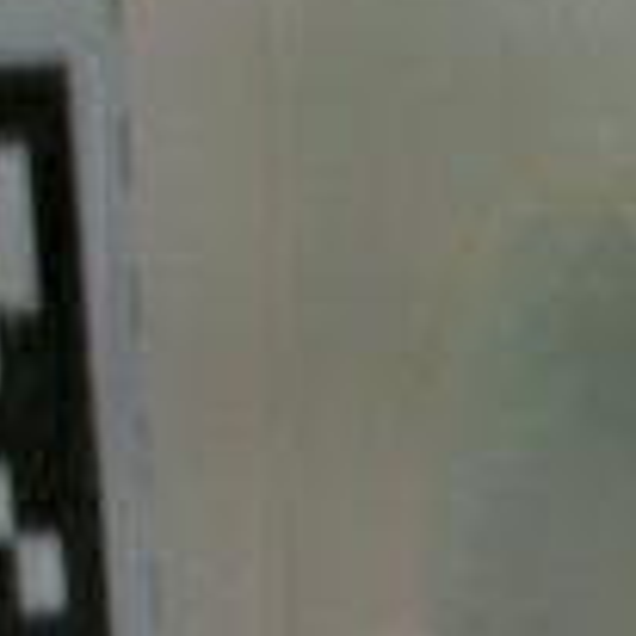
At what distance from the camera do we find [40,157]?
53mm

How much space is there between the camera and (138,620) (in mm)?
58

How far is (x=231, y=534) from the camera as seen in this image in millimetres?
56

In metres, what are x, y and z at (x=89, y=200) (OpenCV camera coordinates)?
(-0.012, -0.003, 0.053)

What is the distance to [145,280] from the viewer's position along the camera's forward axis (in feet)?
0.176

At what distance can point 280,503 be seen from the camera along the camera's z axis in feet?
0.181

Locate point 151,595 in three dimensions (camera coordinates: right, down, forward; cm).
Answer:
(-0.9, 0.9, 5.7)

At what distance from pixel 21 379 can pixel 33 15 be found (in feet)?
0.037

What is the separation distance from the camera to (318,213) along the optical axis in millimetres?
50

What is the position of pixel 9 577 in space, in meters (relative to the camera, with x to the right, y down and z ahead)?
(-0.017, 0.008, 0.058)

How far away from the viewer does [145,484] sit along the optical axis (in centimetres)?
5.6

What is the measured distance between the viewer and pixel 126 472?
5.6 cm

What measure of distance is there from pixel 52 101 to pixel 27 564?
1.5cm

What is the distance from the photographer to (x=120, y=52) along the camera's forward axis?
2.03 inches
